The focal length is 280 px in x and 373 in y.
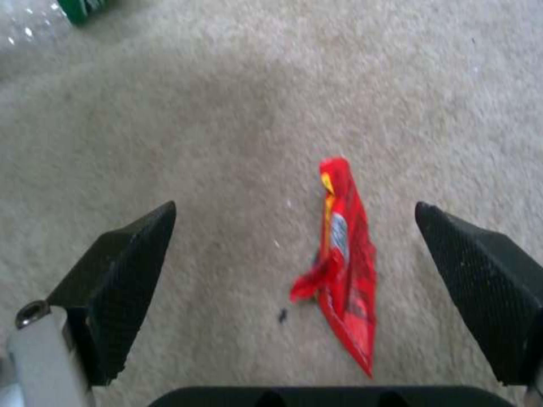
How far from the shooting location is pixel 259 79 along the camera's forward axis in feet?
0.71

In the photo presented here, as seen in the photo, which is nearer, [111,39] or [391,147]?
[391,147]

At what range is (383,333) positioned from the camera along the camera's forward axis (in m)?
0.14

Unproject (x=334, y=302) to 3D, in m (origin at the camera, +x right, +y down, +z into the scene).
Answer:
(0.030, 0.036, 0.132)

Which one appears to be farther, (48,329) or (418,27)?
(418,27)

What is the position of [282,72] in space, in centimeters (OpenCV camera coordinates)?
(0.9, -7.7, 21.8)

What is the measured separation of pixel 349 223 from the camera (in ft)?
0.46

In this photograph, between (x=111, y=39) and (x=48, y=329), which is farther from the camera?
(x=111, y=39)

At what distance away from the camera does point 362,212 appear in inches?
6.25

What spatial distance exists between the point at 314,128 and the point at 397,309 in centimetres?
10.2

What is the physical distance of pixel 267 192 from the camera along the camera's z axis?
17.2 cm

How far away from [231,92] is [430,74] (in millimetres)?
156

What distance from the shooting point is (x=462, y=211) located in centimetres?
16.2

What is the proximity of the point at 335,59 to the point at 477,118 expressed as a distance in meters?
0.11

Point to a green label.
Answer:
(79, 8)

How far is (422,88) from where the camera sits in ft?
0.68

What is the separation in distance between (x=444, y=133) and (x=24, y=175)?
0.29m

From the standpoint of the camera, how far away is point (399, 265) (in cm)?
15.0
